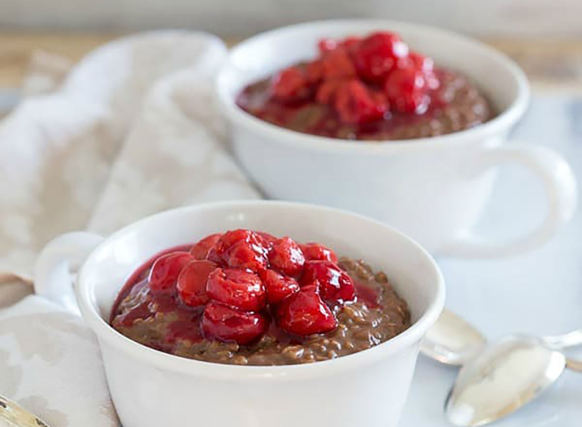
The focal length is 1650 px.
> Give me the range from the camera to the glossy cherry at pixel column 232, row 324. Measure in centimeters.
Maybe 49.0 centimeters.
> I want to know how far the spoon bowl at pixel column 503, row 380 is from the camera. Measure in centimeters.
The spoon bowl at pixel column 503, row 380 sits about 55.9 centimeters away.
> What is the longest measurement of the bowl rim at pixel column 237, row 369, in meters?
0.106 meters.
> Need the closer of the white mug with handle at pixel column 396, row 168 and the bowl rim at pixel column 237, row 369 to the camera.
The bowl rim is closest.
